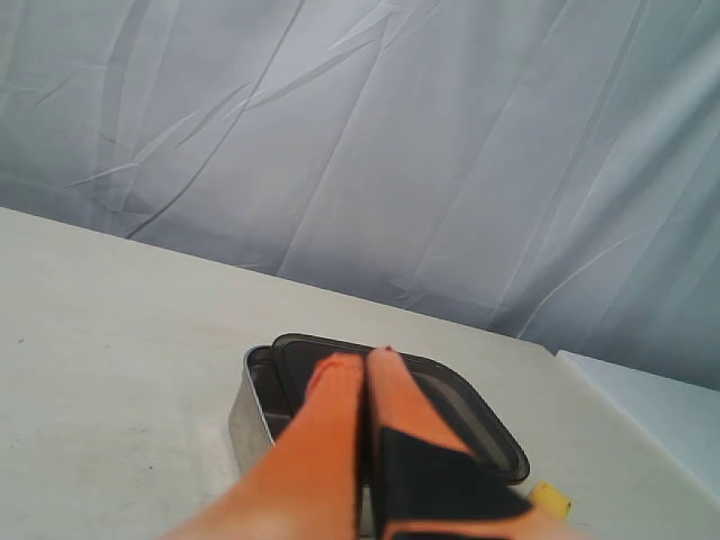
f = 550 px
The range from the camera to the cheese located at (550, 495) is 49.1 cm.
Ranking pixel (451, 178) and the steel lunch box located at (249, 417) by depth, the farther comes out as pixel (451, 178).
Seen from the camera, of pixel (532, 434) and pixel (233, 506) the further one is pixel (532, 434).
As the crow flies, the steel lunch box located at (249, 417) to pixel (182, 326) is 17.3 cm.
From the camera's viewpoint, the farther of pixel (182, 326) and pixel (115, 416) is pixel (182, 326).
How much farther pixel (430, 261) is than pixel (78, 82) from the camera: 29.0 cm.
